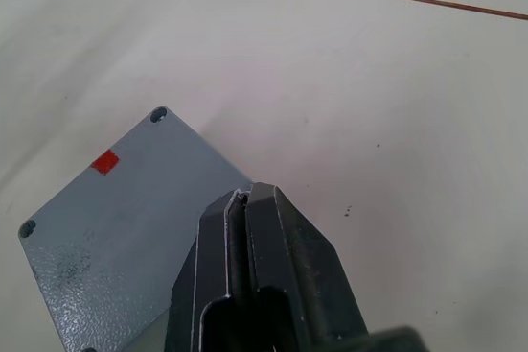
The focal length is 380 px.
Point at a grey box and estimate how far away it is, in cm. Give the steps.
Position in the image: (107, 246)
Edges: (54, 323), (192, 130)
Size in the image = sqrt((192 - 54)^2 + (323 - 130)^2) = 237 px
Actual size: about 7.7 cm
Distance = focal length * actual size / size in the image = 380 * 7.7 / 237 = 12.3 cm
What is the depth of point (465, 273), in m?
0.134
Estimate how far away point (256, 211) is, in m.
0.081
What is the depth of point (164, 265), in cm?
10.8
